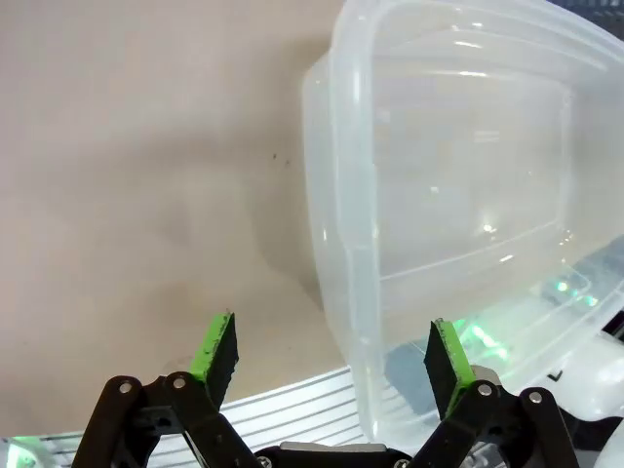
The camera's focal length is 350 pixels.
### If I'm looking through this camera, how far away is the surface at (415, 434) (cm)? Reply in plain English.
It's 16.2 cm away.

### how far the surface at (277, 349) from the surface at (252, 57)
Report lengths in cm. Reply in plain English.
The distance is about 17.9 cm.

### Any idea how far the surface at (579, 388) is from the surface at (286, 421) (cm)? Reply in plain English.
That's roughly 34.7 cm.

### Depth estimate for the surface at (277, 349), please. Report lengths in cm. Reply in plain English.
That's 22.6 cm.

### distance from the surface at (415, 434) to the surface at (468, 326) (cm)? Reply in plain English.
Approximately 16.1 cm.

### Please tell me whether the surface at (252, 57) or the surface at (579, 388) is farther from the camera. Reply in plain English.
The surface at (579, 388), it's more distant.

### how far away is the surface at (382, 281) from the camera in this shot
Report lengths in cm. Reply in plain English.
I'd say 24.1 cm.

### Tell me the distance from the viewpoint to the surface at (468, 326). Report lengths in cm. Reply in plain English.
29.4 cm, roughly.

